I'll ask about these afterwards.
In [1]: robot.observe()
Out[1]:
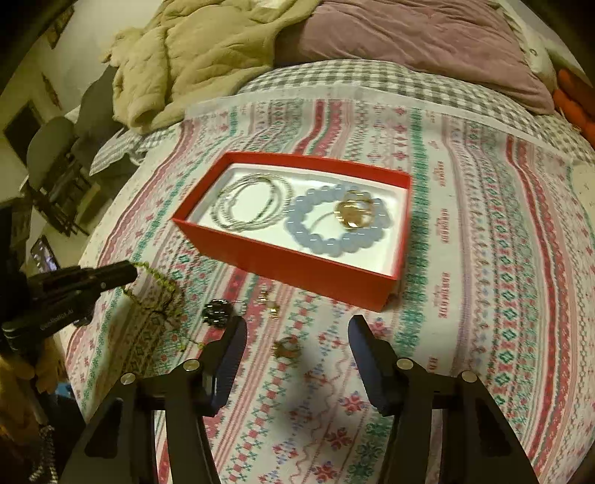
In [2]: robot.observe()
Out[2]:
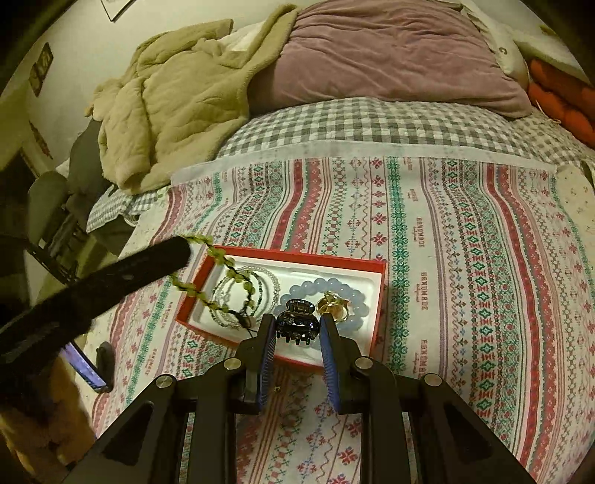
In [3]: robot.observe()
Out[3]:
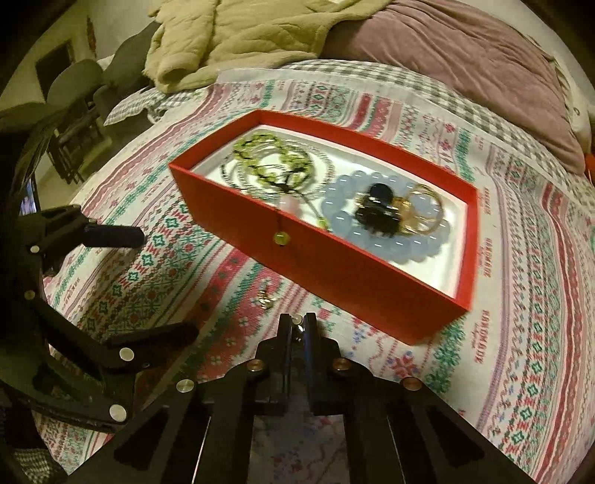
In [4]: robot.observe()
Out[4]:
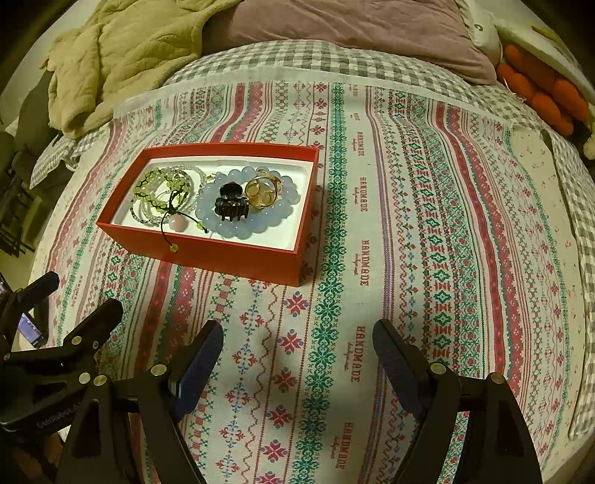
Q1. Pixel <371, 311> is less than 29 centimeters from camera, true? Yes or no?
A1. Yes

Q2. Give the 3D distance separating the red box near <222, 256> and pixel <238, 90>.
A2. 29.5 centimeters

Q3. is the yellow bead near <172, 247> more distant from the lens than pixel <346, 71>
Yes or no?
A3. No

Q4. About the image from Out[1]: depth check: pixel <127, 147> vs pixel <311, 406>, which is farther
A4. Pixel <127, 147>

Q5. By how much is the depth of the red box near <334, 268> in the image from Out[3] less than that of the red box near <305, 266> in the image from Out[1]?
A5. 4.2 centimeters

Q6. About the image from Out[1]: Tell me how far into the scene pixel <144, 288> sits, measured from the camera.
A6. 21.6 centimeters

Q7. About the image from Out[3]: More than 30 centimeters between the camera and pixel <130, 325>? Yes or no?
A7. No

